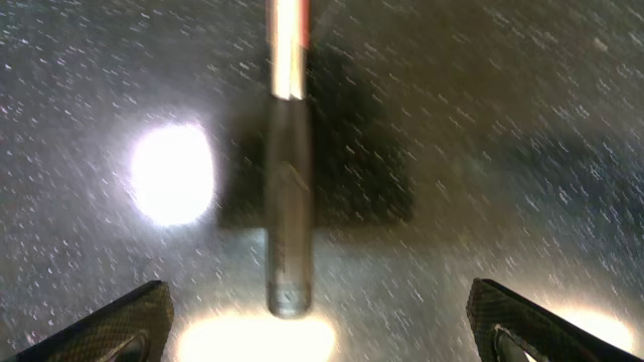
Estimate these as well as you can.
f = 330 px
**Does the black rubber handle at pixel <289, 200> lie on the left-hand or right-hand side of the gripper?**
left

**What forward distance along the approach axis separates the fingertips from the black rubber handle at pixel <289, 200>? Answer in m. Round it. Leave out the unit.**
0.02

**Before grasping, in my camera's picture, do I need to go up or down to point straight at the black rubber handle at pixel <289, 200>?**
up

